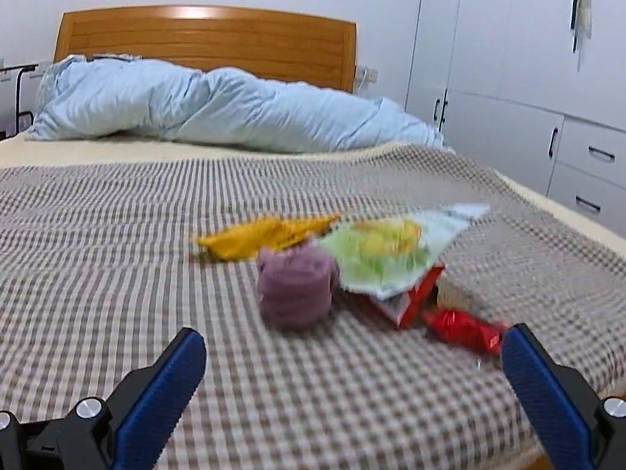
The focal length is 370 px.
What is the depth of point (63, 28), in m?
1.349
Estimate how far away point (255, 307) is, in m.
0.333
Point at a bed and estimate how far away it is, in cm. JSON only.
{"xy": [55, 273], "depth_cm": 31.0}
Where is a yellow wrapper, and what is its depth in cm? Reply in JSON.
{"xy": [266, 235], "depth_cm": 44.8}
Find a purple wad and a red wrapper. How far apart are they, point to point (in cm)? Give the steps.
Purple wad: pixel (296, 288), depth ~ 29.3 cm
Red wrapper: pixel (461, 330), depth ~ 32.2 cm
Difference across the image ~ 15.3 cm
Depth difference = 32.2 - 29.3 = 2.9 cm
Total distance = sqrt(difference across the image**2 + depth difference**2) = sqrt(15.3**2 + 2.9**2) = 15.6 cm
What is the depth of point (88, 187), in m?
0.585
